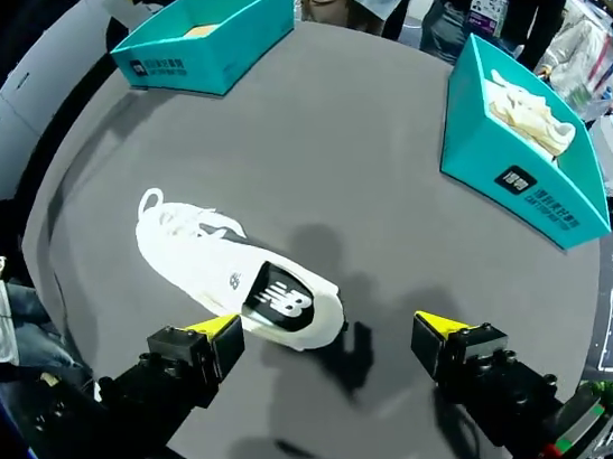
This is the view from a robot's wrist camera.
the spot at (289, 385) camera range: 25.5 cm
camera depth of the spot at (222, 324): 10.3 cm
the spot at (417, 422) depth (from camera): 22.5 cm
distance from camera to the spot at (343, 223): 31.1 cm
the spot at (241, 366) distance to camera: 26.3 cm
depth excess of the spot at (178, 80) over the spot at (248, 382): 11.2 cm
